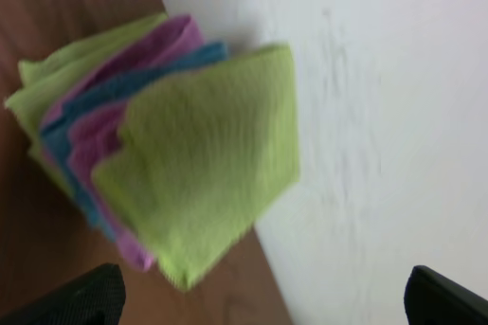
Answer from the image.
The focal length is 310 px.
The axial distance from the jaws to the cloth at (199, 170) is 3.4 inches.
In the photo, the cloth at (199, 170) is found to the left of the gripper.
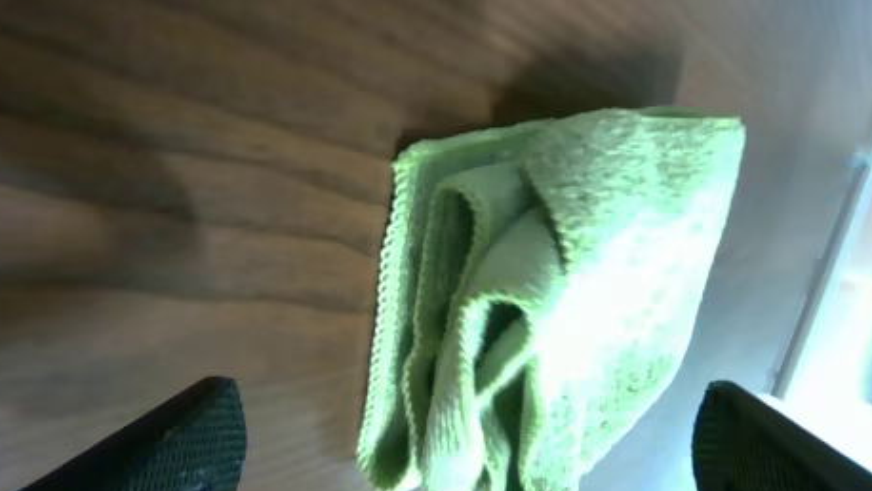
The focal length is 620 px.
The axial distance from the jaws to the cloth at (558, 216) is 2.1 inches.
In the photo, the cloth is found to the right of the gripper.
